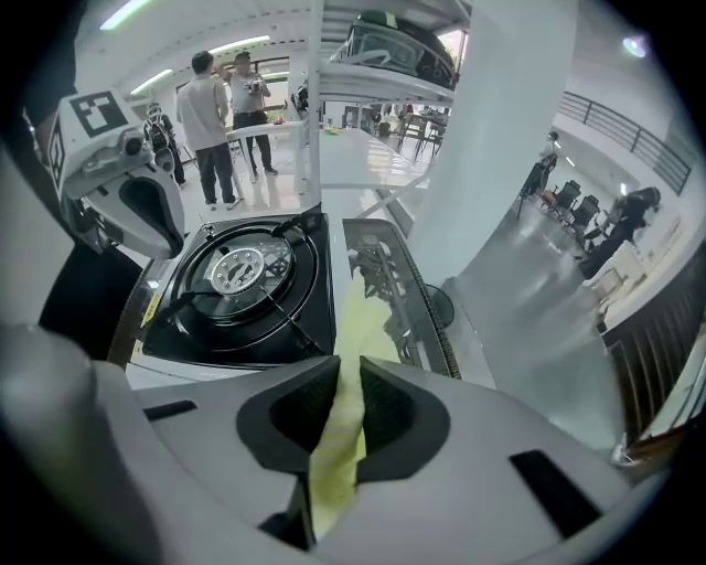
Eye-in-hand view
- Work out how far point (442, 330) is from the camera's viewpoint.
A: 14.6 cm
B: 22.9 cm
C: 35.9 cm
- B
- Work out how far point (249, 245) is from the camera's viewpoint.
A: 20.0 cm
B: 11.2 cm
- A
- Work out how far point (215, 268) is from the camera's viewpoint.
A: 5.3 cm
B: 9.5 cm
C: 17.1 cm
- C
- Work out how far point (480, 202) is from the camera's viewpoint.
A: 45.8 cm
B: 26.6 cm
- A
